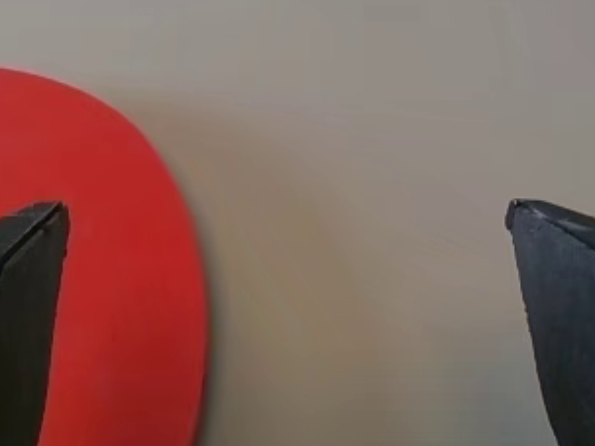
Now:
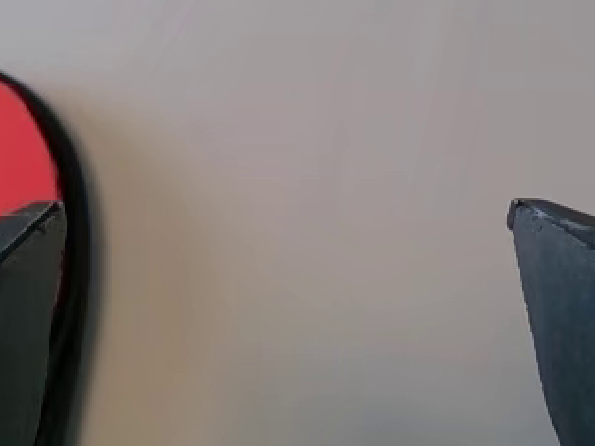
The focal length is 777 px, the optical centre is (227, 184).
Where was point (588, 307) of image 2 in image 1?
on the gripper
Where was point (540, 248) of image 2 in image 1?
on the gripper
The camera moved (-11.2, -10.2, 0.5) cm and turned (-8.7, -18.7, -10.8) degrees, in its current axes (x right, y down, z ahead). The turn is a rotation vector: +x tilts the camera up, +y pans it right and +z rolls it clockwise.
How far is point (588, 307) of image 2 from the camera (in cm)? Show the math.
Match in image 1: it moves with the camera, so can't triangulate
Depth by eye ≈ 9.9 cm
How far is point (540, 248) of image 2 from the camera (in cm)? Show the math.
Match in image 1: it moves with the camera, so can't triangulate
Depth by eye ≈ 11.5 cm
